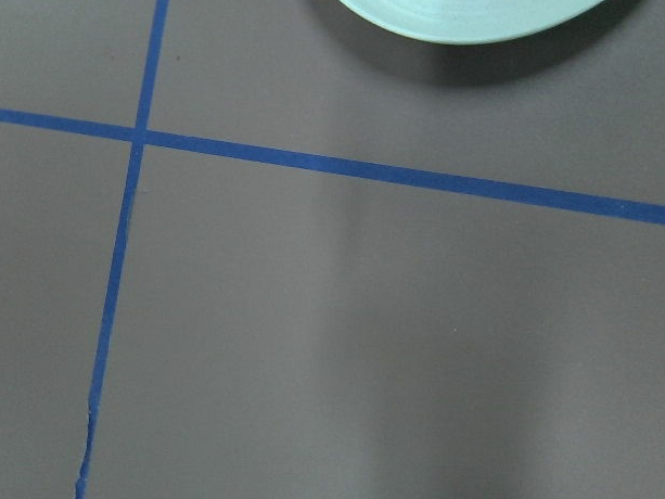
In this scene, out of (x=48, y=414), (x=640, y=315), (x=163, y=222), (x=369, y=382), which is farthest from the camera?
(x=48, y=414)

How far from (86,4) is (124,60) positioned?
5.6 cm

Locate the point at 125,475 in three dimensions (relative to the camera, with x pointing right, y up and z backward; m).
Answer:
(-0.150, -0.164, -0.362)

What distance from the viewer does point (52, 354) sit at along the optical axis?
0.378 m

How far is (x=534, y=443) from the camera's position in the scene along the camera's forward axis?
0.955 feet

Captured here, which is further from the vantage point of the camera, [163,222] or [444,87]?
[163,222]

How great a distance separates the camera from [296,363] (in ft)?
1.075

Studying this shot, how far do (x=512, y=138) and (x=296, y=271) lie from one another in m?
0.155

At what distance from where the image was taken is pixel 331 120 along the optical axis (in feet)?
1.053

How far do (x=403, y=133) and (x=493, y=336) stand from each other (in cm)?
13.4

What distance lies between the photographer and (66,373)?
0.375m

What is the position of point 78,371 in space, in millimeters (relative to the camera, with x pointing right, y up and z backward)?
(-189, -91, -372)

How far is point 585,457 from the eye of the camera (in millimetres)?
284

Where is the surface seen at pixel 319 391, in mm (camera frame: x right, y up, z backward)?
(-8, -91, -324)

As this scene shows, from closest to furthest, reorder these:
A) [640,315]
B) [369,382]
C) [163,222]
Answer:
[640,315]
[369,382]
[163,222]

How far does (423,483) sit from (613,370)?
0.129 metres

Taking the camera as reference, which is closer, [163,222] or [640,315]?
[640,315]

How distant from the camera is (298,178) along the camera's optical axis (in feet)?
1.072

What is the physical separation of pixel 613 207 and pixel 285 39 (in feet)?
0.739

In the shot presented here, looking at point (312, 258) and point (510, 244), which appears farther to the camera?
point (312, 258)

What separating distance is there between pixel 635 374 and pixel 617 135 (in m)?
0.133

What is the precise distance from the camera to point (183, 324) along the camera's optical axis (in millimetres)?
349

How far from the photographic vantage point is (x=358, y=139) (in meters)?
0.316
